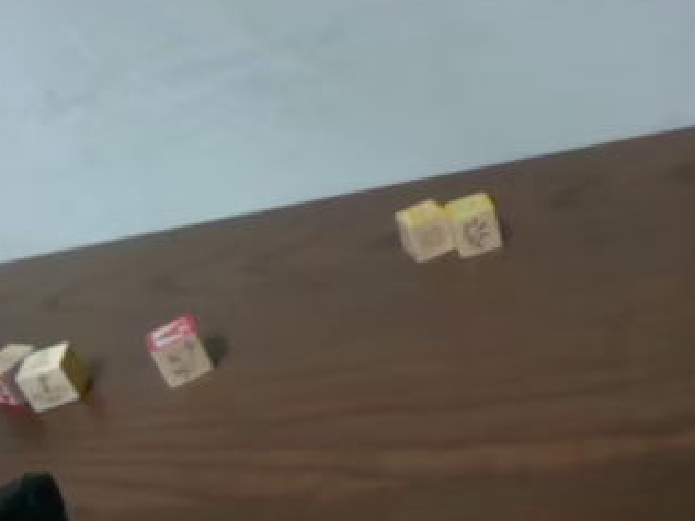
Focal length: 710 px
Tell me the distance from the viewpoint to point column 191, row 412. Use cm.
42.9 centimeters

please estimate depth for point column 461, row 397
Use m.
0.365 meters

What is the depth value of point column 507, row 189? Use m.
0.548 meters

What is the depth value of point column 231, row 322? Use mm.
504 millimeters

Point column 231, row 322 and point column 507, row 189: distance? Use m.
0.232 meters

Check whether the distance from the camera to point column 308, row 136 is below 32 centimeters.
No

